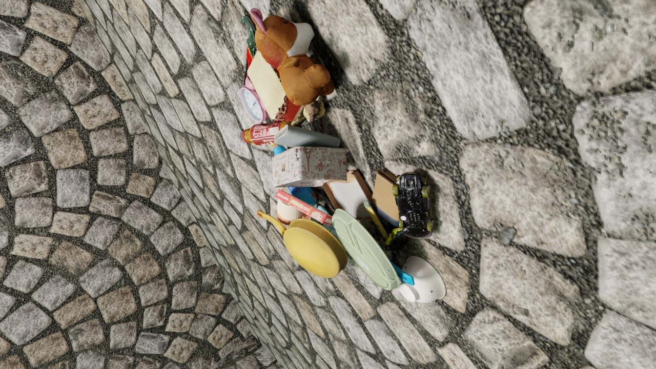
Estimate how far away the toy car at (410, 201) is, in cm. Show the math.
Opposite edges: (409, 171), (416, 238)
Real span ≈ 13.2 cm
Apparent span = sqrt((416 - 409)^2 + (238 - 171)^2) = 67 px
Focal length ≈ 470 px
Depth = focal length * real span / apparent span = 470 * 13.2 / 67 = 92.6 cm
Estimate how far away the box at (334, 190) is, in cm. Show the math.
Opposite edges: (274, 152), (371, 199)
Real span ≈ 25.9 cm
Apparent span = sqrt((371 - 274)^2 + (199 - 152)^2) = 108 px
Depth = focal length * real span / apparent span = 470 * 25.9 / 108 = 112.7 cm
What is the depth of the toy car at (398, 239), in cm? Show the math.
Opposite edges: (387, 238), (409, 238)
Real span ≈ 5.0 cm
Apparent span = 409 - 387 = 22 px
Depth = focal length * real span / apparent span = 470 * 5.0 / 22 = 106.8 cm
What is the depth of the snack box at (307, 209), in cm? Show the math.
Opposite edges: (276, 192), (331, 222)
Real span ≈ 16.7 cm
Apparent span = sqrt((331 - 276)^2 + (222 - 192)^2) = 63 px
Depth = focal length * real span / apparent span = 470 * 16.7 / 63 = 124.6 cm
